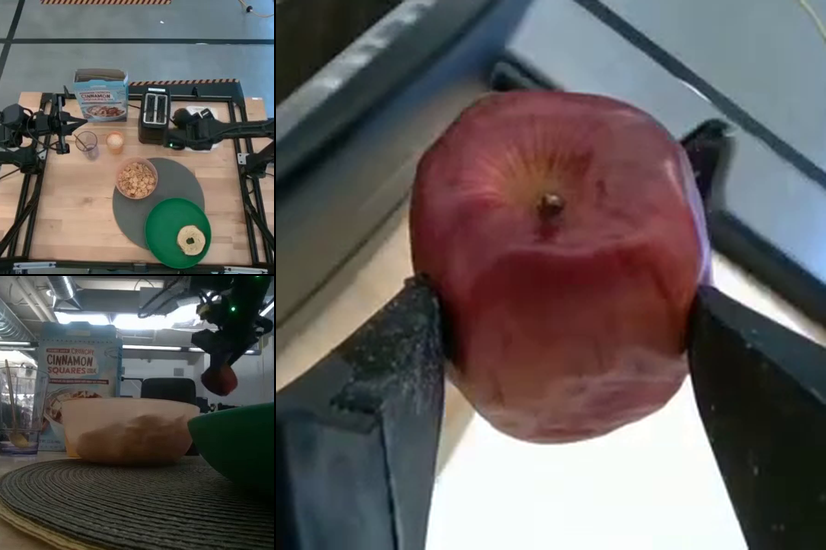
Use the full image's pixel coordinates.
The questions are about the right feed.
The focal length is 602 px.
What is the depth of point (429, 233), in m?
0.10
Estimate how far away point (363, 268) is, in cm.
29.1
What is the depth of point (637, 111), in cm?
11.2
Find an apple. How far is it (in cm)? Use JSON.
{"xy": [557, 264], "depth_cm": 9.2}
